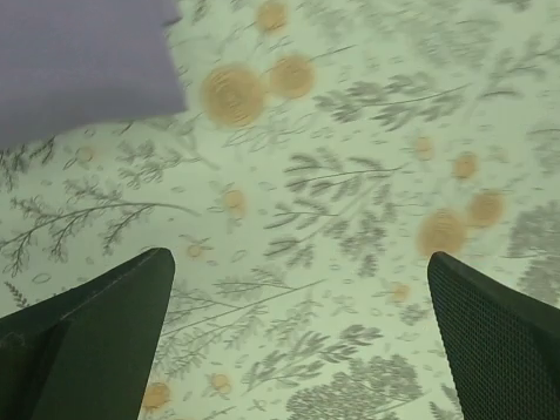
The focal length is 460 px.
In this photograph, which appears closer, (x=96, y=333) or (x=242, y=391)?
(x=96, y=333)

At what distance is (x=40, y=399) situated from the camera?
0.079 m

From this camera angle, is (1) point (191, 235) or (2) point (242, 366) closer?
(1) point (191, 235)

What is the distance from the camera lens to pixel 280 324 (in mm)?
328

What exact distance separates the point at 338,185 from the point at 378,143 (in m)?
0.040

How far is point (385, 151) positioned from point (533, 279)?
17.1 cm

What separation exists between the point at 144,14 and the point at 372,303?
24.5cm

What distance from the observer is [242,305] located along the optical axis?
0.319 meters

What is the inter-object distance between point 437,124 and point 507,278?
0.459ft

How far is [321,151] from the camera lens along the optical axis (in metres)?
0.308

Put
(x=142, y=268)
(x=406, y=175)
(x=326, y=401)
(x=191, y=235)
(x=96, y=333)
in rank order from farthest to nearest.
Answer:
(x=326, y=401), (x=406, y=175), (x=191, y=235), (x=142, y=268), (x=96, y=333)

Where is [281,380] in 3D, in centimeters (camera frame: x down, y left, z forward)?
(12.4, -0.1, 33.7)

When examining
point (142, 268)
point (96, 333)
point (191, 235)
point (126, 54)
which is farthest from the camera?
point (191, 235)

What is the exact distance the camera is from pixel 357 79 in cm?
30.3

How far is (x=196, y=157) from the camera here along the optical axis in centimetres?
29.4

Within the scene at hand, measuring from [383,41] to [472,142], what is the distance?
3.90 inches

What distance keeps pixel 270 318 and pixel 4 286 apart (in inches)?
6.65

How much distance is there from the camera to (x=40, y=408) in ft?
0.259

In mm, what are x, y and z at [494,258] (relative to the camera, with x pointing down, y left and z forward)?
(38, -168, 352)

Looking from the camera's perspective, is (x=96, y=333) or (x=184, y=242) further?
(x=184, y=242)

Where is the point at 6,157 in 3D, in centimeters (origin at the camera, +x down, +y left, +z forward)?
(-3.1, 15.9, 27.3)

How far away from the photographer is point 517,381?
0.281ft

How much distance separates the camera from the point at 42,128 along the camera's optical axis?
0.896ft
